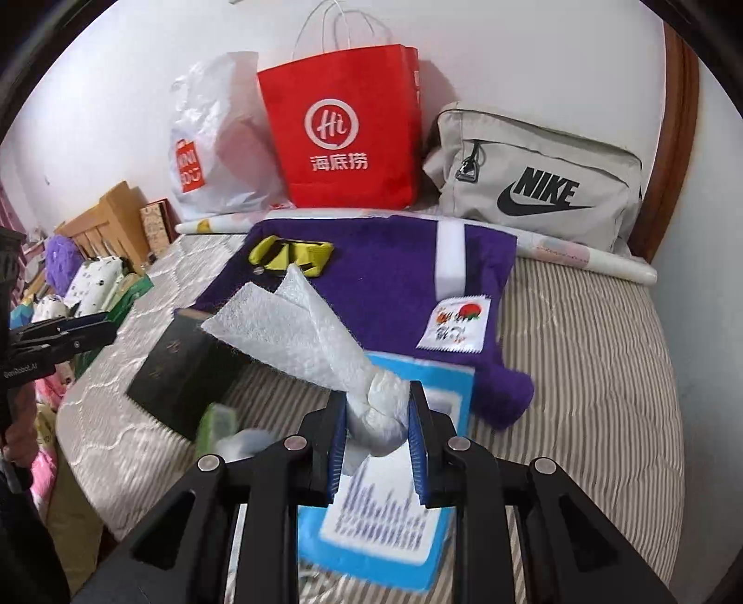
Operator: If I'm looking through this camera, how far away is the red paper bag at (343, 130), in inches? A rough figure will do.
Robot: Around 14 inches.
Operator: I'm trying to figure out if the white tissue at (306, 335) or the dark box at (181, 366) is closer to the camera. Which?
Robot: The white tissue.
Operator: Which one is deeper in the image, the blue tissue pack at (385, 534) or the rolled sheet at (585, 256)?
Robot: The rolled sheet.
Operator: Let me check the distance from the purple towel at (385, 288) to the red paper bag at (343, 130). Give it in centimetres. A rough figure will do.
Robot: Around 25 centimetres.
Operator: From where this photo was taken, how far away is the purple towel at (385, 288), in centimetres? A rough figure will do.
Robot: Around 33 centimetres.
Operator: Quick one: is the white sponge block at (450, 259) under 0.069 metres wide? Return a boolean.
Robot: True
